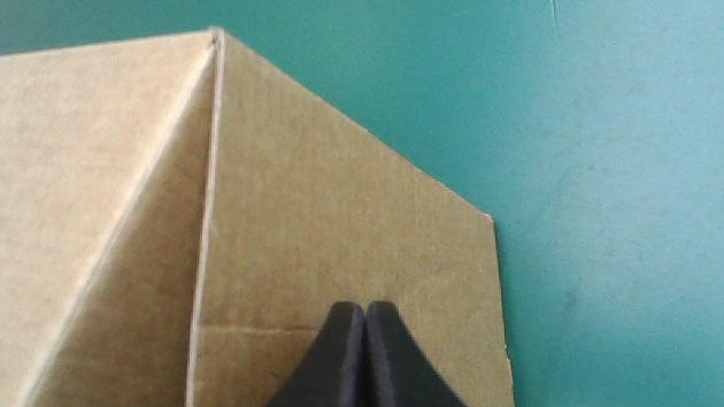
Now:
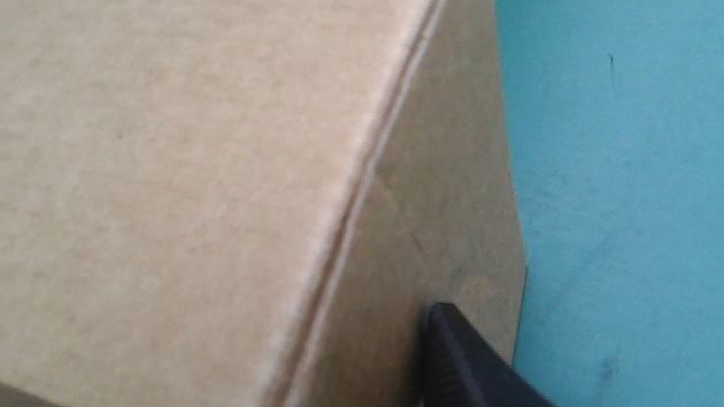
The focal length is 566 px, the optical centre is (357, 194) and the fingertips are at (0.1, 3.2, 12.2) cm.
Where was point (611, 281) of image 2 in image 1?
[569, 217]
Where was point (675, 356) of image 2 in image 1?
[630, 279]
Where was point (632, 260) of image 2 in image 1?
[586, 194]
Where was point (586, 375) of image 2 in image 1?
[553, 306]
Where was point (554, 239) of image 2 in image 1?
[516, 186]
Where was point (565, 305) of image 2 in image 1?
[530, 246]
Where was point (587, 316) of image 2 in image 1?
[551, 254]
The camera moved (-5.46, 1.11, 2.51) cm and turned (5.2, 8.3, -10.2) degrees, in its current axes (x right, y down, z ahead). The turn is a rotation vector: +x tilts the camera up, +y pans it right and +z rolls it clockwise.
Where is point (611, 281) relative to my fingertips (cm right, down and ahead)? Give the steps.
Same point in image 1: (569, 217)
Lens distortion: small
With the camera's turn undone = (569, 217) rotated by (-5.2, -8.3, 10.2) degrees = (470, 296)
Shift in x = 470 - 611 = -141 px
Pixels from centre = 470 - 357 = 113 px
Depth = (focal length * move right - pixels from centre * move ahead) / shift = (566 * (-5.46) - 113 * 2.51) / (-141) = (-3090.36 - 283.63) / (-141) = -3373.99 / (-141) = 23.9 cm
Right of the camera = (x - centre x) * depth / focal length = (611 - 357) * 23.9 / 566 = 10.7 cm
Down from the camera = (y - centre y) * depth / focal length = (281 - 194) * 23.9 / 566 = 3.7 cm
Offset = (right, down, depth) - fingertips = (10.7, 3.7, 23.9) - (0.1, 3.2, 12.2) = (10.6, 0.5, 11.7) cm
Between the fingers? no
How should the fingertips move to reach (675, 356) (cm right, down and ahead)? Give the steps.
Same point in image 1: (630, 279)
Lens distortion: small
With the camera's turn undone = (630, 279) rotated by (-5.2, -8.3, 10.2) degrees = (517, 365)
Shift in x = 517 - 675 = -158 px
Pixels from centre = 517 - 357 = 160 px
Depth = (focal length * move right - pixels from centre * move ahead) / shift = (566 * (-5.46) - 160 * 2.51) / (-158) = (-3090.36 - 401.6) / (-158) = -3491.96 / (-158) = 22.1 cm
Right of the camera: about 12.2 cm
Down from the camera: about 6.3 cm
Offset = (right, down, depth) - fingertips = (12.2, 6.3, 22.1) - (0.1, 3.2, 12.2) = (12.1, 3.1, 9.9) cm
Between the fingers? no
